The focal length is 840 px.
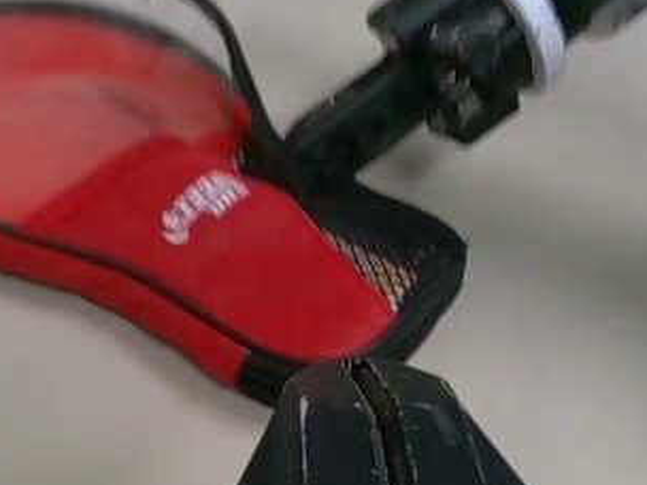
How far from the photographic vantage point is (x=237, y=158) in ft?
1.110

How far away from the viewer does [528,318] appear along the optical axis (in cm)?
31.3

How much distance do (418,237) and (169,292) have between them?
101mm

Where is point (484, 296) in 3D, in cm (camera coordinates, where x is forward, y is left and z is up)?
(31.9, -6.0, -2.1)

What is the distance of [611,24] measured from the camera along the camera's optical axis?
0.332m

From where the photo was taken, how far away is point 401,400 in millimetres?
77

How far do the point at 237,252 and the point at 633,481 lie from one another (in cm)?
14.5

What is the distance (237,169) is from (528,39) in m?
0.114

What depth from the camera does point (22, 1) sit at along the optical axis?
37.2cm

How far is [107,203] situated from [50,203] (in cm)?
2.0

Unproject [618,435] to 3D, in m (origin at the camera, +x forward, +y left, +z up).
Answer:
(0.274, -0.096, -0.063)

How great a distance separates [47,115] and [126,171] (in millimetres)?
49

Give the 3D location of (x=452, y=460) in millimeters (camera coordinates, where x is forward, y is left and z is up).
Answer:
(70, -11, -18)

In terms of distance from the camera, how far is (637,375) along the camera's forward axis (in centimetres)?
30.0

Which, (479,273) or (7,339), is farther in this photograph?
(479,273)

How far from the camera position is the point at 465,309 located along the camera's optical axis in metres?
0.310

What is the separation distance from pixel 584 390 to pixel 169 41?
0.231 meters

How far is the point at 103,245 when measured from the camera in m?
0.272

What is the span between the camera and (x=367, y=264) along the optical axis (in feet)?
0.987

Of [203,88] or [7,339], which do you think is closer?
[7,339]
